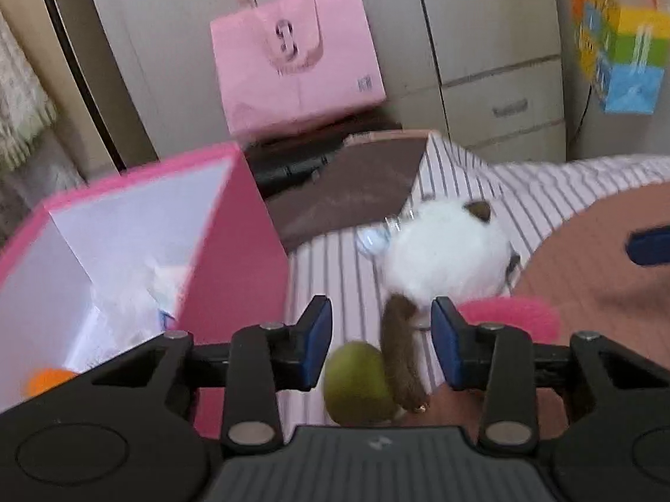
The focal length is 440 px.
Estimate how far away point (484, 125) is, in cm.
109.0
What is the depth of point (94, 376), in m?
0.067
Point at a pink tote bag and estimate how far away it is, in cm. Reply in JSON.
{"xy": [295, 60], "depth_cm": 80.1}
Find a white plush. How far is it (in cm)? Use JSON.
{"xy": [446, 251], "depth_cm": 23.5}
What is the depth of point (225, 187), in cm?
24.4
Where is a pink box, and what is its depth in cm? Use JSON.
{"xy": [194, 208], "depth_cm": 30.8}
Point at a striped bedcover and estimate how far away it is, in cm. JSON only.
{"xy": [534, 195], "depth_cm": 34.9}
